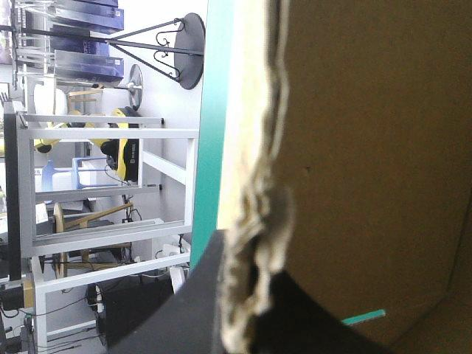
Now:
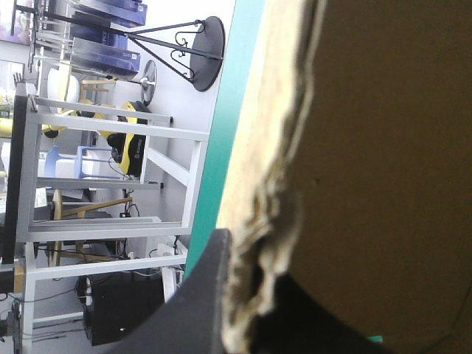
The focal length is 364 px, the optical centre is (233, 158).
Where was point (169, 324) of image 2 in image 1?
on the gripper
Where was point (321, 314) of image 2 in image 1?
on the gripper
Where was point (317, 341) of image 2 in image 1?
on the gripper
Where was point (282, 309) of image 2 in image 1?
on the gripper
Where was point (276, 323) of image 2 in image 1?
on the gripper
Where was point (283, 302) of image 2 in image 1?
on the gripper
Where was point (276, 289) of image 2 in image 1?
on the gripper
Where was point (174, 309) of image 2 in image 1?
on the gripper
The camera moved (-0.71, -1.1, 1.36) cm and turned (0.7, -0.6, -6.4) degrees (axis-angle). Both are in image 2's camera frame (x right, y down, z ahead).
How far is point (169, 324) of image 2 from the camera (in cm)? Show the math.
Match in image 1: it moves with the camera, so can't triangulate
Depth ~ 6.8 cm
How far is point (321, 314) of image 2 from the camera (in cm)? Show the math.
Match in image 1: it moves with the camera, so can't triangulate
Depth ~ 7.0 cm
